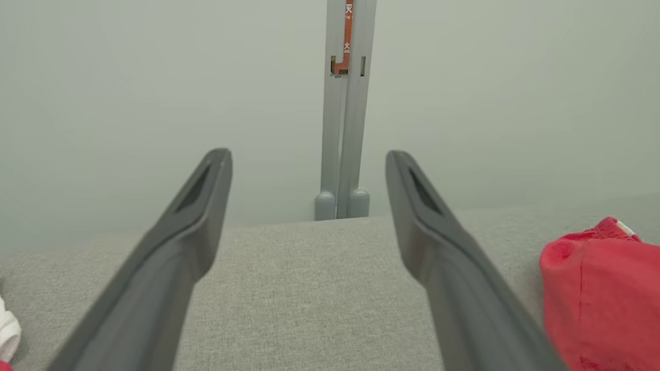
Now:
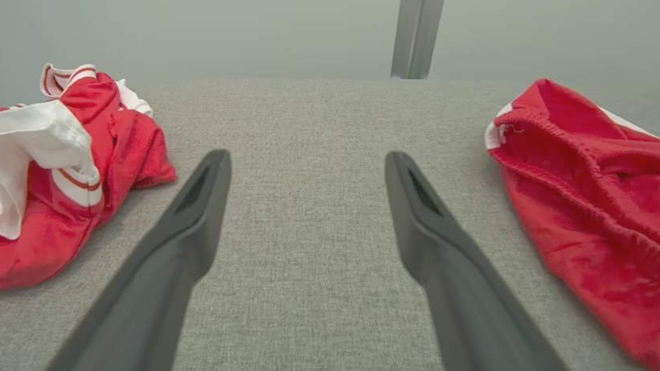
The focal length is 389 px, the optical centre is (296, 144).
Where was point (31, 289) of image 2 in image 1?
out of view
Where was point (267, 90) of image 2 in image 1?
hidden
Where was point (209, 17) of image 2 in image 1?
[122, 148]
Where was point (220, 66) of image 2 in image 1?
[137, 196]
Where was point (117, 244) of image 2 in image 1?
out of view
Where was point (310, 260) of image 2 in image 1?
out of view
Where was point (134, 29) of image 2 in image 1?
[35, 164]
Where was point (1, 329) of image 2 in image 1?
out of view
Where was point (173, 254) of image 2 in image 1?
on the gripper
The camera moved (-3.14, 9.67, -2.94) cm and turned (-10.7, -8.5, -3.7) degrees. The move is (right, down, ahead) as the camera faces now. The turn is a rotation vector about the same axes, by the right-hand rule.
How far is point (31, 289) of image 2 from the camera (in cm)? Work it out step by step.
Match in image 1: out of view, so can't triangulate
Estimated depth ≈ 21.4 cm
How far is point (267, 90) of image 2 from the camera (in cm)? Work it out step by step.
Match in image 1: hidden, so can't triangulate
Estimated depth ≈ 42.5 cm
